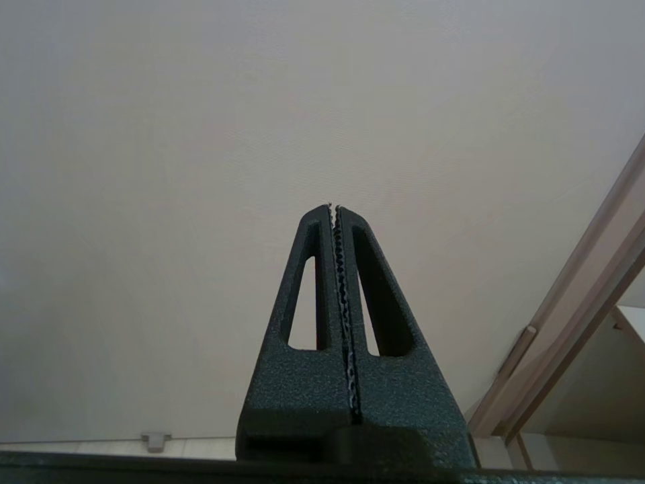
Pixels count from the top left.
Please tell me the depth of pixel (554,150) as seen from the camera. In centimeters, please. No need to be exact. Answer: 48 centimetres.
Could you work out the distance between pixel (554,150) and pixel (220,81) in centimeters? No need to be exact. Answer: 36 centimetres.
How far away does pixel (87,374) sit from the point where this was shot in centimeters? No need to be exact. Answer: 66 centimetres.
